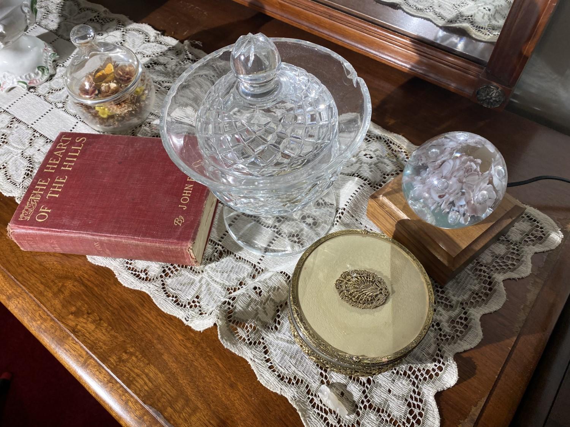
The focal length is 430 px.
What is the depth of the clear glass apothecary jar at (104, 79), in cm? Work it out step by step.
Opposite edges: (92, 27), (92, 127)
Physical size ≈ 12.7 cm
Apparent size = 127 − 27 = 100 px
Distance = focal length × physical size / apparent size = 430 × 12.7 / 100 = 54.6 cm
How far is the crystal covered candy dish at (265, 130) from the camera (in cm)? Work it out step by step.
Opposite edges: (264, 34), (264, 254)
Physical size ≈ 21.6 cm
Apparent size = 254 − 34 = 220 px
Distance = focal length × physical size / apparent size = 430 × 21.6 / 220 = 42.2 cm
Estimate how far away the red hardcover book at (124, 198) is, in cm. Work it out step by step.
Opposite edges: (27, 189), (216, 206)
Physical size ≈ 20.5 cm
Apparent size = √((216 − 27)² + (206 − 189)²) = 190 px
Distance = focal length × physical size / apparent size = 430 × 20.5 / 190 = 46.4 cm
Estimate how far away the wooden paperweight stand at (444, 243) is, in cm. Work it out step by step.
Opposite edges: (398, 175), (482, 251)
Physical size ≈ 11.7 cm
Apparent size = √((482 − 398)² + (251 − 175)²) = 113 px
Distance = focal length × physical size / apparent size = 430 × 11.7 / 113 = 44.5 cm
